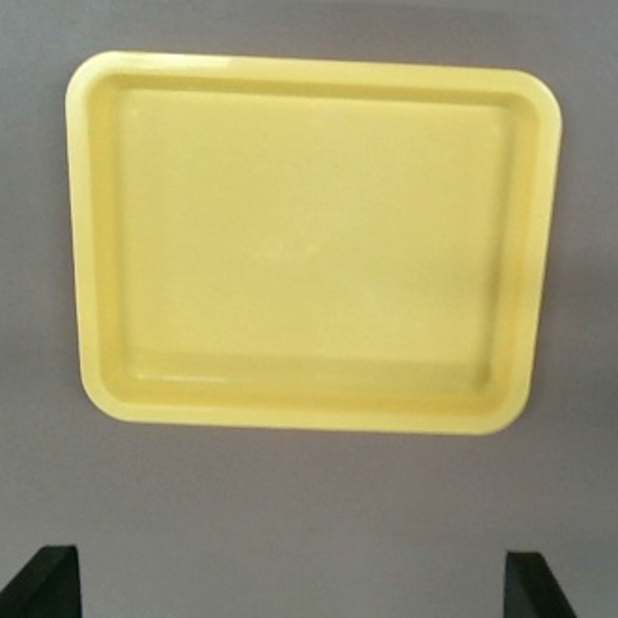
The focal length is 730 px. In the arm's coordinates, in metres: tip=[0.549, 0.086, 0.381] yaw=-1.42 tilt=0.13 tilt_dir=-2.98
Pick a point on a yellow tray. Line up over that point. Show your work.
Yellow tray: pixel (312, 236)
Where the gripper would land: (327, 254)
Gap right in the image ≈ -0.011 m
Gap up in the image ≈ 0.014 m
Image right, in the arm's axes = (cos(yaw), sin(yaw)) = (cos(-1.42), sin(-1.42)) = (0.150, -0.989)
Image up, in the arm's axes = (-sin(yaw), cos(yaw)) = (0.989, 0.150)
Move = gap right × image right + gap up × image up = -0.011 × (0.150, -0.989) + 0.014 × (0.989, 0.150) = (0.012, 0.013) m
New position = tip + move = (0.549, 0.086) + (0.012, 0.013) = (0.561, 0.099) m
Distance to move = √(0.012² + 0.013²) = 0.018 m
Lined up to begin with (within 0.02 m)? 0.018 < 0.02, so yes
